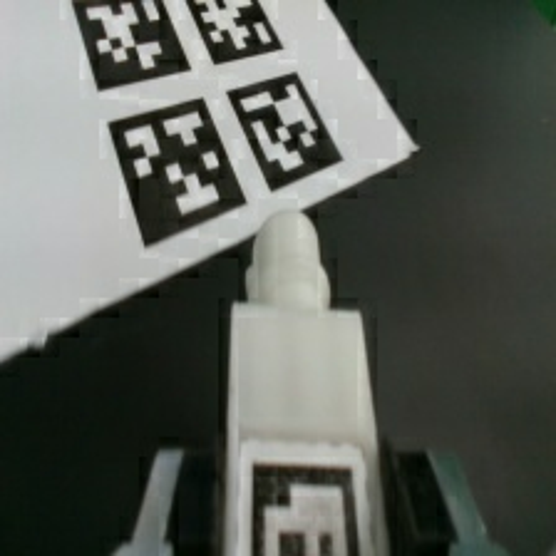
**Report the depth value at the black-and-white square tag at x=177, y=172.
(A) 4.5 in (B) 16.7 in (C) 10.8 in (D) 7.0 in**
D

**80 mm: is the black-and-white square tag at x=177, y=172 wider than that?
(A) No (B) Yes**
A

